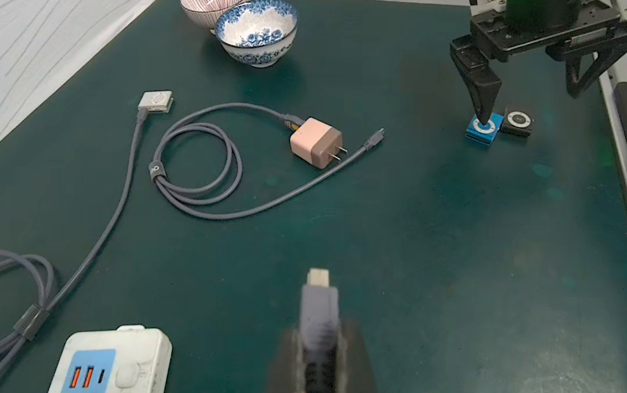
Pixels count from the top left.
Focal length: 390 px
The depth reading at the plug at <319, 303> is 98 millimeters.
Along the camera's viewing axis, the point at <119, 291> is 373 millimeters out.
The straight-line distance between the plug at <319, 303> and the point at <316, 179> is 324 millimeters.
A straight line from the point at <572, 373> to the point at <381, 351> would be 134 millimeters long.
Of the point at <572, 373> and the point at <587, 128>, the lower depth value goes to the point at <572, 373>.
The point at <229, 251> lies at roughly 387 millimeters from the camera.
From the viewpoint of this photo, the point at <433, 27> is 563 millimeters away.
